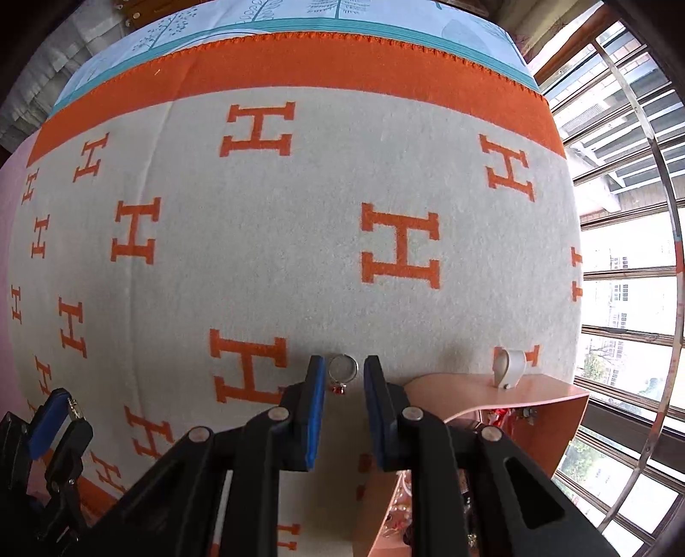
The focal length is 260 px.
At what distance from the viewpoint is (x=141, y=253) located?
0.429ft

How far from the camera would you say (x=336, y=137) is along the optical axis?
13.8cm

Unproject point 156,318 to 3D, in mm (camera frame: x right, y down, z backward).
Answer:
(-116, 15, -133)

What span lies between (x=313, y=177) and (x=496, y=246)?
4.79 inches

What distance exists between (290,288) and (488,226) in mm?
128

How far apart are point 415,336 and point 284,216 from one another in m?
0.099

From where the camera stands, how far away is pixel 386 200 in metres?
0.141

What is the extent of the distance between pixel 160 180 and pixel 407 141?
0.164m

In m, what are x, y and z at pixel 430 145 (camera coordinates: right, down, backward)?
(0.056, -0.096, -0.142)

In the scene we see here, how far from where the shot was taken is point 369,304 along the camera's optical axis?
141 millimetres

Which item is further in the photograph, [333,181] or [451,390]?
[333,181]

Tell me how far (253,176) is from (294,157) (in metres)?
0.027

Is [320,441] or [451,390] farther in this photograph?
[320,441]

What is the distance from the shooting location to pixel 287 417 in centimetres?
7.6

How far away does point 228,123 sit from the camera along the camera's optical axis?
0.133m

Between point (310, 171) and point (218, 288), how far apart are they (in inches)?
3.34

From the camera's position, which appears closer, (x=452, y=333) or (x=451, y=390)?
(x=451, y=390)

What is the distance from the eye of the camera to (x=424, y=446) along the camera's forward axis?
2.44 inches

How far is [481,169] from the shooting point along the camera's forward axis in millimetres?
145

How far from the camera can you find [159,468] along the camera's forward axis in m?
0.047

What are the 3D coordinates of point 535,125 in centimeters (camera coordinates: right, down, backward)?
(17.2, -15.2, -14.9)
